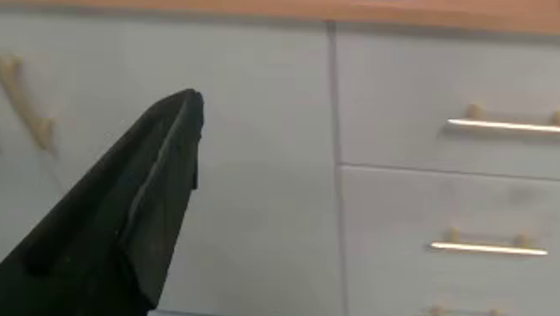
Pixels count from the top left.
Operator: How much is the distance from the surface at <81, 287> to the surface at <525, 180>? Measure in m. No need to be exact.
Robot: 0.67 m
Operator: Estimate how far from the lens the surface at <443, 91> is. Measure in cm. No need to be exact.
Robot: 58 cm
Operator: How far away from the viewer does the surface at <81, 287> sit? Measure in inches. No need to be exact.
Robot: 3 in
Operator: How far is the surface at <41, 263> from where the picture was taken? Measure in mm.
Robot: 90 mm
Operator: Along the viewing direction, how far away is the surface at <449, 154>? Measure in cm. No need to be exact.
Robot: 65 cm
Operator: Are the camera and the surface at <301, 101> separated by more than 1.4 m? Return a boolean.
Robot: false
